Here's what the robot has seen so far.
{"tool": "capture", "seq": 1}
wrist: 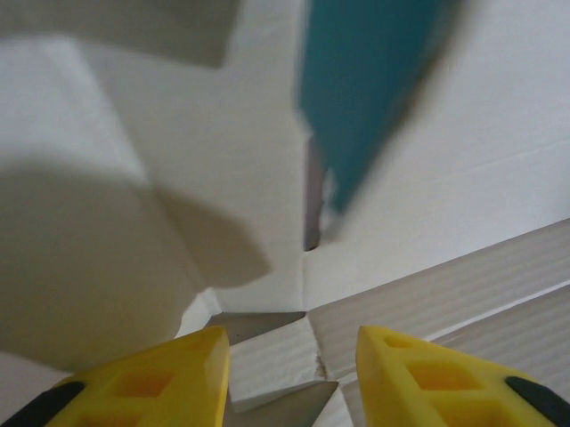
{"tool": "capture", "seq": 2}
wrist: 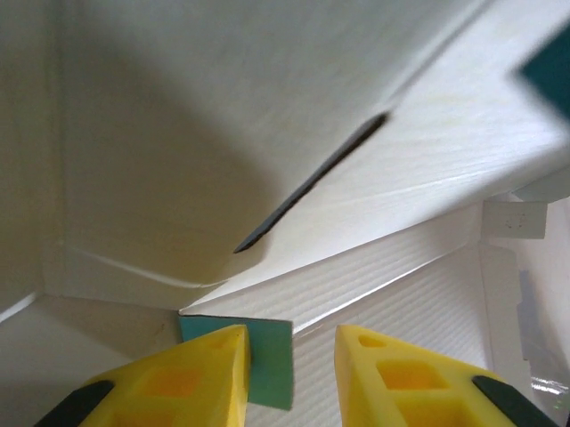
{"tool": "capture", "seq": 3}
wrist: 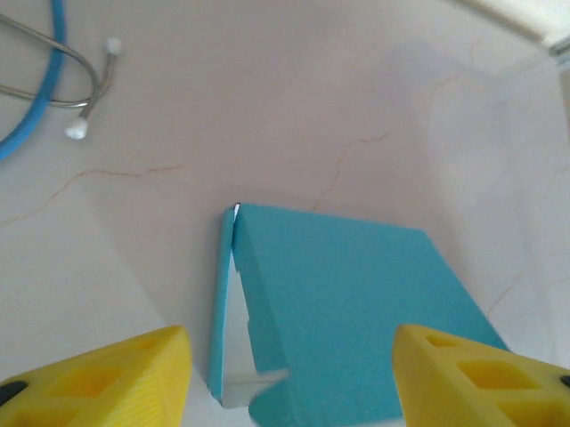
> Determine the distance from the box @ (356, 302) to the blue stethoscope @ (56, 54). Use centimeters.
26.8 centimetres
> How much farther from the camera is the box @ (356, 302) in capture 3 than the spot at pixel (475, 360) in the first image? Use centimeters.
16.1 centimetres
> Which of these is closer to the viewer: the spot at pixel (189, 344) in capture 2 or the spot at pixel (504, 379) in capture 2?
the spot at pixel (189, 344) in capture 2
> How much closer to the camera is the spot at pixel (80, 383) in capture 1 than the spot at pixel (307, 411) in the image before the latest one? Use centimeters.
6.8 centimetres
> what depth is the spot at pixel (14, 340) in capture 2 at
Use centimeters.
7.8 centimetres
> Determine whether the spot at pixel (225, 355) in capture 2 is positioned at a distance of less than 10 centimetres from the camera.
yep
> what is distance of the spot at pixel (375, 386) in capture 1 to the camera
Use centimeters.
7.6 centimetres
